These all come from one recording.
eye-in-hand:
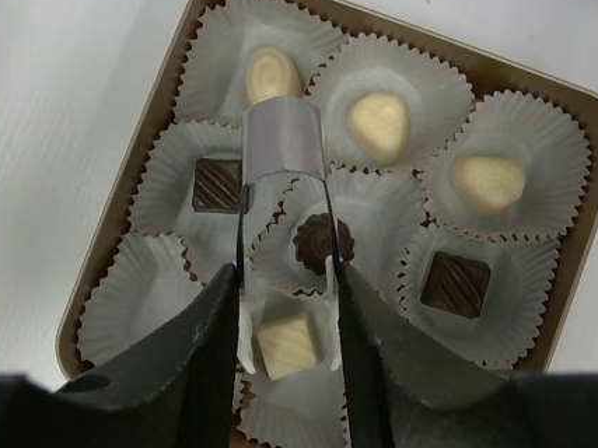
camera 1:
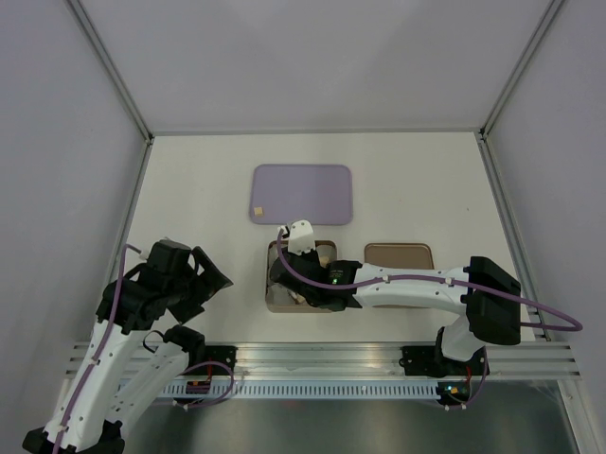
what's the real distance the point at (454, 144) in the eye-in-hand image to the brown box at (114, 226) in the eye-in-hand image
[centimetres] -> 15.3
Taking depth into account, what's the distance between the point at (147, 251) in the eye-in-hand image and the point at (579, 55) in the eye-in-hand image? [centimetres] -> 23.1
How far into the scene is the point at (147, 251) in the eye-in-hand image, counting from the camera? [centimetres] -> 25.2
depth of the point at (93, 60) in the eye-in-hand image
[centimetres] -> 27.7
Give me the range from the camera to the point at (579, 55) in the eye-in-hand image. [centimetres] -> 26.9
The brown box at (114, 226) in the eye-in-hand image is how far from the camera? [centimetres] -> 23.5
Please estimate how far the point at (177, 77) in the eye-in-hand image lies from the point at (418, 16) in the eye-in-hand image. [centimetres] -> 12.6
